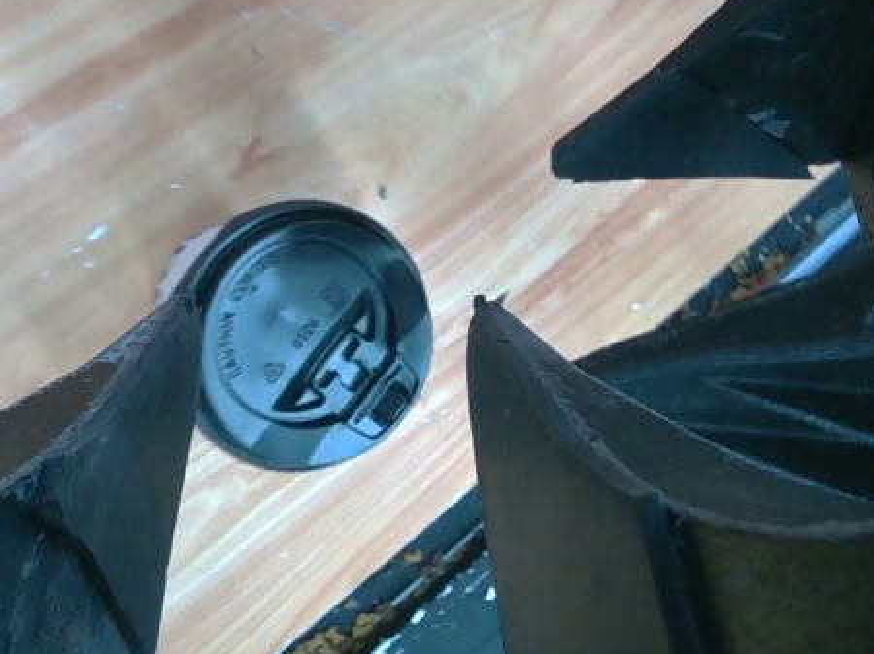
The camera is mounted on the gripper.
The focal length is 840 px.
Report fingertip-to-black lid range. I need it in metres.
I'd put it at 0.117 metres.
